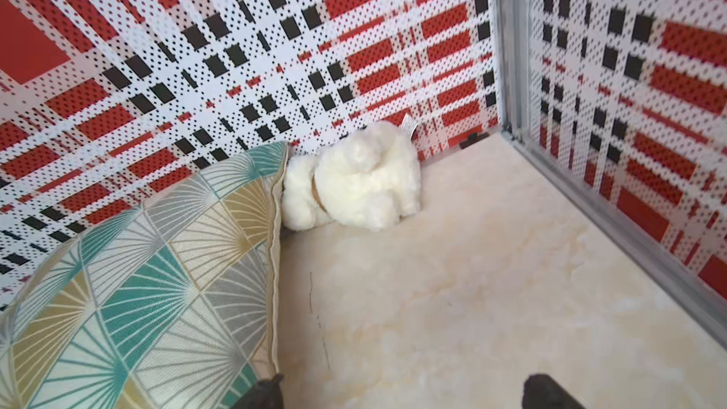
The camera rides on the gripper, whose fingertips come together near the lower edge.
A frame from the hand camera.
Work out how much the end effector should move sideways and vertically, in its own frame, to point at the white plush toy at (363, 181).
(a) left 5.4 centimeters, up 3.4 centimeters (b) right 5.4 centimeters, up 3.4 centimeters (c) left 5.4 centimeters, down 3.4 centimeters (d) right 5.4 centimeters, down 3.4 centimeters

c

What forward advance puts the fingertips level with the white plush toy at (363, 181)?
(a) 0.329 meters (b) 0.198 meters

a

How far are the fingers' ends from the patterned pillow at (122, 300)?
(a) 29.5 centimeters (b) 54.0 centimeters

a

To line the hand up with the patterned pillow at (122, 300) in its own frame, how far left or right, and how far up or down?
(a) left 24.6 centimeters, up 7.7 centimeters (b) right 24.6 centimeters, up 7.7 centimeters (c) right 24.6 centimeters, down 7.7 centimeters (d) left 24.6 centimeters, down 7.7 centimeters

d

